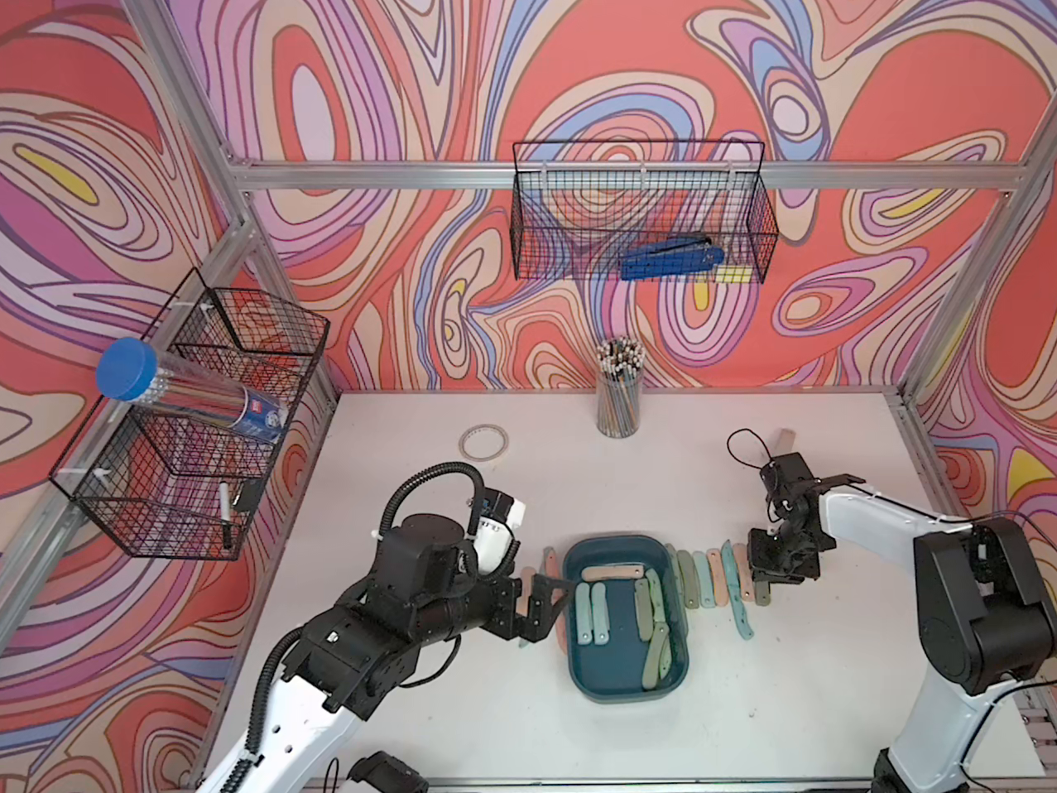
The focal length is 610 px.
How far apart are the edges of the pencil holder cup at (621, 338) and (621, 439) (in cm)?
19.7
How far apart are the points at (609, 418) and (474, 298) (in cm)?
32.9
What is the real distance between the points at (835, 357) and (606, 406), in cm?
49.4
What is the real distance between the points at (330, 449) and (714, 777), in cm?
85.6
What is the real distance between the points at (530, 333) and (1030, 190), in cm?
83.8
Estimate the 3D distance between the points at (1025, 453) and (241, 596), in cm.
125.2
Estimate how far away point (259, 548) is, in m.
1.016
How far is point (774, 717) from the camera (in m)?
0.840
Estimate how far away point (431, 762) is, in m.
0.836
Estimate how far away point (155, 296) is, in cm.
76.3
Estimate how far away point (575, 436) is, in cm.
115.9
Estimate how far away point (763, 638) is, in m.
0.911
